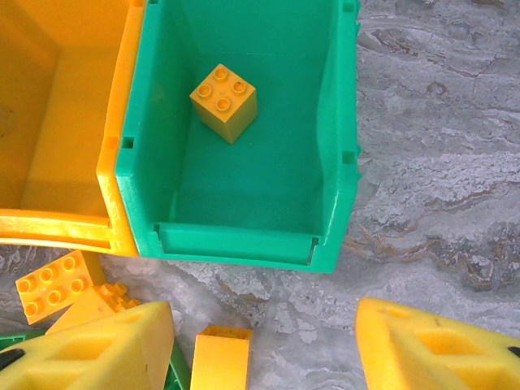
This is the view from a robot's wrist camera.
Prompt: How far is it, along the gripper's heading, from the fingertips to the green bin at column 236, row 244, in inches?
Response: About 3.5 in.

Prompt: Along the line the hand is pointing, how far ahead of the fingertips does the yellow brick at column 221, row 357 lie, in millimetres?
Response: About 56 mm.

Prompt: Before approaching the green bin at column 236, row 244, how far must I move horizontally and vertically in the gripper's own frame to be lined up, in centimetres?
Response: Left by 1.6 cm, down by 3.5 cm.

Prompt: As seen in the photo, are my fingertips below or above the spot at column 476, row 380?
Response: Above.

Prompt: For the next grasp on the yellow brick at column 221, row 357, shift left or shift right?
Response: Left.

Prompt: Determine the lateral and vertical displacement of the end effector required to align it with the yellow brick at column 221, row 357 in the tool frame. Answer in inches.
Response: Left by 0.9 in, down by 3.6 in.

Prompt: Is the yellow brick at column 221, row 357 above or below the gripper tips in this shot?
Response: Below.

